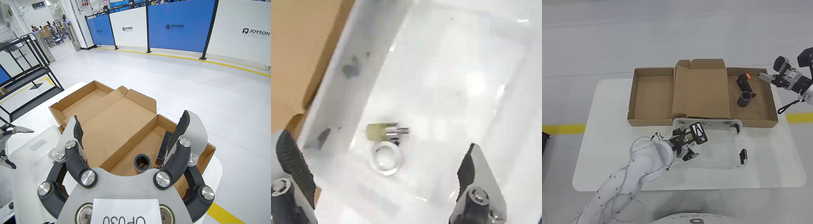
> Please report the distance between the lens and pixel x=494, y=158.
It's 9.1in away.
> Please report the distance between the lens and pixel x=337, y=212.
It's 9.8in away.
> Please report the distance between the lens and the small metal pin located at x=386, y=131.
It's 9.9in away.
> Please report the distance between the lens and pixel x=403, y=27.
It's 11.0in away.
> Please report the distance between the lens and pixel x=316, y=154.
It's 8.2in away.
> Please report the distance between the lens and pixel x=354, y=134.
It's 10.6in away.
> Measure the straight-line distance from pixel x=316, y=154 to the small metal pin located at x=386, y=131.
Estimated: 4.0in.
> Checking: how far is pixel x=336, y=223 from my camera right now?
That's 9.7in.
